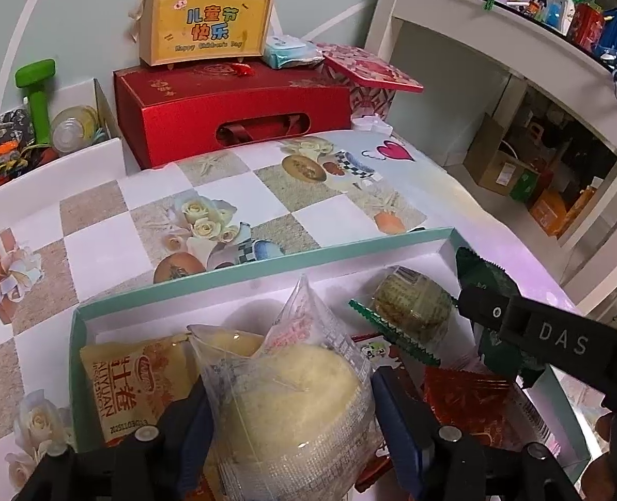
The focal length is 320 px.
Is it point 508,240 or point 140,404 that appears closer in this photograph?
point 140,404

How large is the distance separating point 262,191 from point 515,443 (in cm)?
27.7

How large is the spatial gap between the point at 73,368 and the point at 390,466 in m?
0.173

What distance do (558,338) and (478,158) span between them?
5.569 feet

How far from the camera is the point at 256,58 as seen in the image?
51.8 centimetres

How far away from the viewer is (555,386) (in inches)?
6.63

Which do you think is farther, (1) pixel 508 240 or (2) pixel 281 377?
(1) pixel 508 240

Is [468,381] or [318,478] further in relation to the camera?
[468,381]

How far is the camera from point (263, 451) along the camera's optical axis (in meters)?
0.080

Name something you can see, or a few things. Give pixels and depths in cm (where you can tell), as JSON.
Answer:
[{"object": "round green-wrapped cake", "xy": [405, 306], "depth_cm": 19.1}, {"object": "yellow case", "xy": [204, 26], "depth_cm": 39.8}, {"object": "clear-wrapped yellow bun", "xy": [291, 401]}, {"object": "teal-rimmed snack box", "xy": [298, 260], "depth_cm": 20.8}, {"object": "red gift box", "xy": [236, 108], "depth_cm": 38.3}, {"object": "orange egg-roll packet", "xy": [130, 379], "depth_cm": 12.1}]

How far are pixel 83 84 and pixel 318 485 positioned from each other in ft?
2.064

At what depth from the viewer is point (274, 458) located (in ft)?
0.259

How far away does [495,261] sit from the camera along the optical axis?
29.1 centimetres

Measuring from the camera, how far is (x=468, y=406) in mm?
134

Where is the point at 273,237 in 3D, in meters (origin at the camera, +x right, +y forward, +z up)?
(-0.028, 0.254, 0.011)

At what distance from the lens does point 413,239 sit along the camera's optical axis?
0.245 metres

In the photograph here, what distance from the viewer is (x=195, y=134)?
36.0 centimetres

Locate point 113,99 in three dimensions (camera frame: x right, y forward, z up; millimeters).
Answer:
(-328, 430, 274)
